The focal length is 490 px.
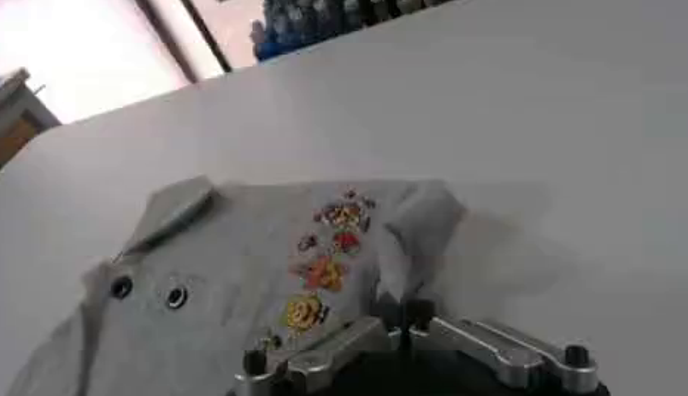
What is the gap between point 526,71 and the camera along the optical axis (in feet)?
1.16

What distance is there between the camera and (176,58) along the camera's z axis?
222.8 centimetres

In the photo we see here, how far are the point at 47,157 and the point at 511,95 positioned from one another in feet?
1.86

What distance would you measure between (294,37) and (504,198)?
1204 mm

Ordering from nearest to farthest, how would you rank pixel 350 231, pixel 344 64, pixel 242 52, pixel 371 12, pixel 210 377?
pixel 210 377 < pixel 350 231 < pixel 344 64 < pixel 371 12 < pixel 242 52

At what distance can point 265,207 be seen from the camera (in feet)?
1.18

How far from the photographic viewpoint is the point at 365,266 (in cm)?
27.7

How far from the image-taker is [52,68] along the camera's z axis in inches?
97.08

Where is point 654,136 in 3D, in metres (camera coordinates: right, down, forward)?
(0.175, -0.035, 0.259)

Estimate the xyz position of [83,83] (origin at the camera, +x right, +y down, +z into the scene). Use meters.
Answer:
(-1.257, -0.553, 2.486)

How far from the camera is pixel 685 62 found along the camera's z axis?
292 mm

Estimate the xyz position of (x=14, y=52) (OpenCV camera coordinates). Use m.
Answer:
(-1.547, -0.683, 2.440)

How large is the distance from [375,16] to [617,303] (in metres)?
1.25

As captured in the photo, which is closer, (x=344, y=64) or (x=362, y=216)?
(x=362, y=216)

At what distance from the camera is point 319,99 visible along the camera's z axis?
0.46 meters

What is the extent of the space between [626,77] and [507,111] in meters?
0.08

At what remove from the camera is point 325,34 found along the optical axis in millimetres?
1348

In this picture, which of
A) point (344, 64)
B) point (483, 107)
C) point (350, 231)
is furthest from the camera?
point (344, 64)

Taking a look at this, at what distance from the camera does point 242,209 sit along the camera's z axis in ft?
1.22

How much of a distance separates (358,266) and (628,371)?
0.478ft

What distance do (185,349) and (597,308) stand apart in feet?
0.73

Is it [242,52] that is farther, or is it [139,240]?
[242,52]

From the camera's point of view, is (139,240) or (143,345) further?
(139,240)
